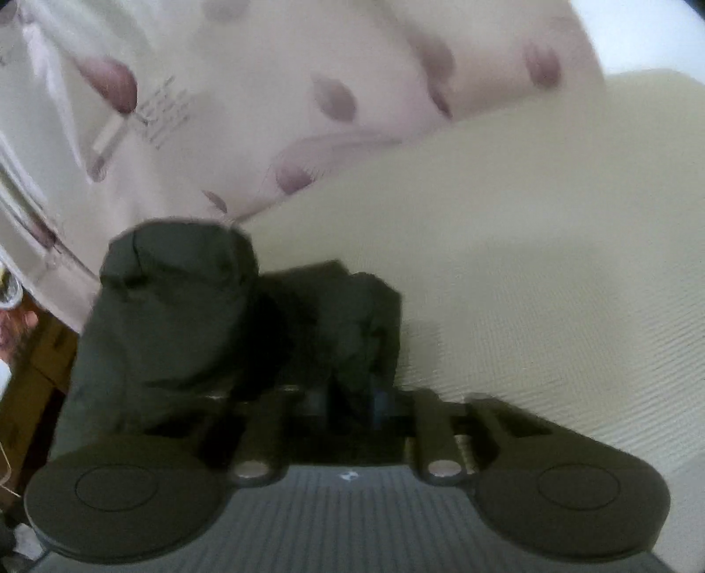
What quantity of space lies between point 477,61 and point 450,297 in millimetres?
308

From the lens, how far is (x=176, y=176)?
0.540 metres

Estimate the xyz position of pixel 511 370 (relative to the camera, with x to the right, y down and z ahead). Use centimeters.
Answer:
(9.8, 4.2, 17.5)

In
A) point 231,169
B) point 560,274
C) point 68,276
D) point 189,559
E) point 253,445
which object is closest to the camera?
point 189,559

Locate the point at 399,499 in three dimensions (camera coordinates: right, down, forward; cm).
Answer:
(1.0, 3.7, 5.3)

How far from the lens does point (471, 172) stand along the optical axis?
1.004ft

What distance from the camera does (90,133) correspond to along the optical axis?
45.6 cm

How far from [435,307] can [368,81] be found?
32.9 cm

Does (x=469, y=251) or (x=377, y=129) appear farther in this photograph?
(x=377, y=129)

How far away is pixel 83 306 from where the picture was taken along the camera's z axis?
931mm

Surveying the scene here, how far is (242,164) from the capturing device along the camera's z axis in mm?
490

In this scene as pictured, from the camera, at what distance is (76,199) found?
1.807ft

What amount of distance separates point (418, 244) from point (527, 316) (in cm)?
12.7

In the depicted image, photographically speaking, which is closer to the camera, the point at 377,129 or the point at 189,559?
the point at 189,559

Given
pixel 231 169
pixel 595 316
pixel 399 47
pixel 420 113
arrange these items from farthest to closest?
pixel 231 169
pixel 420 113
pixel 399 47
pixel 595 316

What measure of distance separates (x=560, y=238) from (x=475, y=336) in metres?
0.101

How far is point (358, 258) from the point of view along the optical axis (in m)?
0.326

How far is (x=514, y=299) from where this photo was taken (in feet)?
0.660

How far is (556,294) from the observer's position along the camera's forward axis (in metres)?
0.183

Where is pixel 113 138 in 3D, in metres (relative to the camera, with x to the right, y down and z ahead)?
(-0.448, -0.312, 0.470)

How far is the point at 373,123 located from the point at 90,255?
2.365 feet

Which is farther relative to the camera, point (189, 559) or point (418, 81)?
point (418, 81)

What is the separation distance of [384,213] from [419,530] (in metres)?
0.329
